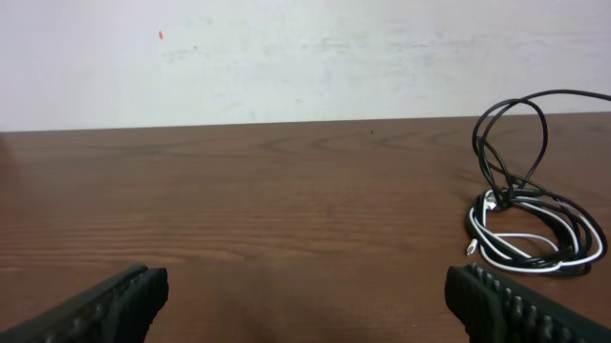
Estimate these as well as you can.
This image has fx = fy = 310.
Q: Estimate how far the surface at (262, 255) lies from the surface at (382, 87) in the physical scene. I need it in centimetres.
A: Approximately 41.8 cm.
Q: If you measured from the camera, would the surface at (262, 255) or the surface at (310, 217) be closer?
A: The surface at (262, 255).
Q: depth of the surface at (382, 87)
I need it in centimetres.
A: Approximately 59.6 cm.
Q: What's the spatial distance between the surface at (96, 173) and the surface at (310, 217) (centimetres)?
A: Approximately 34.7 cm.
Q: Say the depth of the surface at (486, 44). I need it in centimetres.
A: Approximately 57.2 cm.
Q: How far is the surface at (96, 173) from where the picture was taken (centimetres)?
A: Approximately 47.1 cm.
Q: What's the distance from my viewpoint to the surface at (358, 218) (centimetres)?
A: Approximately 36.5 cm.
